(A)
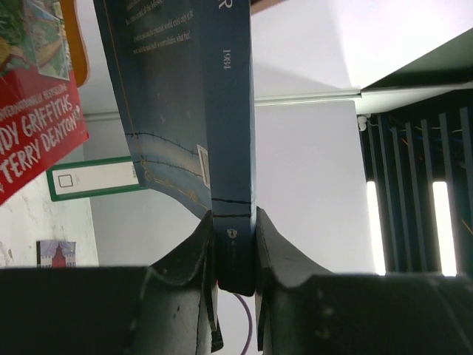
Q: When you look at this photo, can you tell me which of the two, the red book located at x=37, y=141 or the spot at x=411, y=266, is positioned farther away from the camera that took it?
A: The spot at x=411, y=266.
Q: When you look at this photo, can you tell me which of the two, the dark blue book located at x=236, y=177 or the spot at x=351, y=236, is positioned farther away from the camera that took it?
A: The spot at x=351, y=236.
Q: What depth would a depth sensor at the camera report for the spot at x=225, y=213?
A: ~10.6 centimetres.
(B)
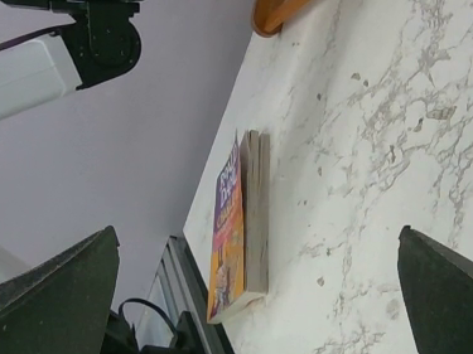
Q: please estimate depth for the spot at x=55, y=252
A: ~82.6 centimetres.
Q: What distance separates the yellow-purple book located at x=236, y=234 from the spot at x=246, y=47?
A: ~37.5 centimetres.
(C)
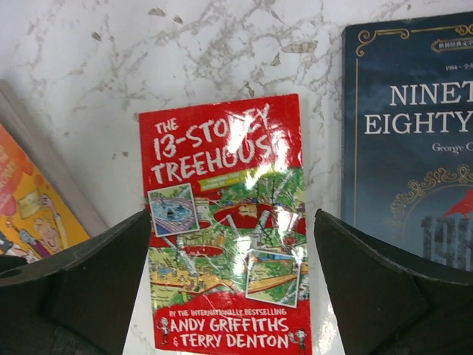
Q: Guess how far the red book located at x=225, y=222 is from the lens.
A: ~22.1 centimetres.
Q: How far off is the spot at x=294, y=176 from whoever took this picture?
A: ~20.8 centimetres.
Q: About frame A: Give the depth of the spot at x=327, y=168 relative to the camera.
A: ~102.9 centimetres.
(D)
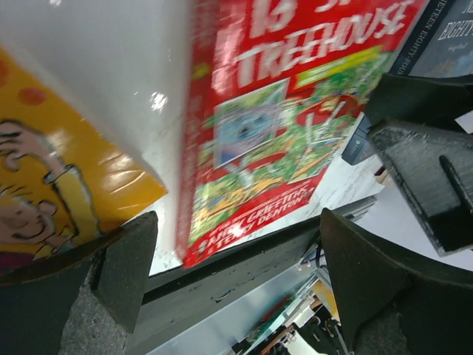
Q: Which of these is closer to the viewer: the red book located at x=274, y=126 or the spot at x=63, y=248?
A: The spot at x=63, y=248.
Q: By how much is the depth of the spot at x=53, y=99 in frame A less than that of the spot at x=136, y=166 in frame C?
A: 9.0 centimetres.
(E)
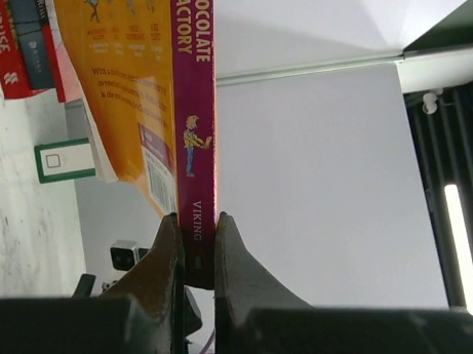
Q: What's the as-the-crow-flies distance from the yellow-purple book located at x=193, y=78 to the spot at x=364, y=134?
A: ~110.4 centimetres.
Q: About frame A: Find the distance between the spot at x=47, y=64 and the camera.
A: ~16.3 centimetres.
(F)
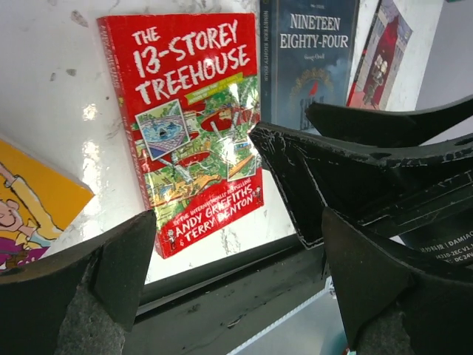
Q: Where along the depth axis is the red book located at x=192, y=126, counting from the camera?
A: ~24.5 centimetres.
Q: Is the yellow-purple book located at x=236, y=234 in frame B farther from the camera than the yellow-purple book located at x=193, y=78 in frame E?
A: Yep.
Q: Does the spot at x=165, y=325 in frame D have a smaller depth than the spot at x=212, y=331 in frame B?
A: Yep.
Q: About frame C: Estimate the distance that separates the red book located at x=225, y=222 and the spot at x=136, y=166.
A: ~9.8 centimetres.
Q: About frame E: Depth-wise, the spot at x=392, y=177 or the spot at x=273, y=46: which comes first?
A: The spot at x=273, y=46.
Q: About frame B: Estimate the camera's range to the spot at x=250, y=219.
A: ~52.5 centimetres.
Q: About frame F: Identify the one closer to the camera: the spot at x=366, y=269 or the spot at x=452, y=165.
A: The spot at x=366, y=269.
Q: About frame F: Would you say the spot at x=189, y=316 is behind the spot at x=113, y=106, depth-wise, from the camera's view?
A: Yep.
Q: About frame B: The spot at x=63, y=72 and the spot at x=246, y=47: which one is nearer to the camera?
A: The spot at x=63, y=72.
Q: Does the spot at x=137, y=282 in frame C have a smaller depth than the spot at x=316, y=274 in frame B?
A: Yep.
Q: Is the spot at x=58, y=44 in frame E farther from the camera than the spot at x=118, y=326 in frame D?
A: Yep.
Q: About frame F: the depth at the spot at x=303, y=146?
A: ~16.3 centimetres.
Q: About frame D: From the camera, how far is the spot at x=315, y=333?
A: ~143.0 centimetres.
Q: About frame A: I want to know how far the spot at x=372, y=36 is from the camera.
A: ~61.2 centimetres.
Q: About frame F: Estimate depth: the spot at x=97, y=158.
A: ~21.6 centimetres.
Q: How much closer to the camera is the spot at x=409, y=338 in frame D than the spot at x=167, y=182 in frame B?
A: 76.6 centimetres.
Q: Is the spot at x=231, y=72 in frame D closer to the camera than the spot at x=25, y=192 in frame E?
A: Yep.
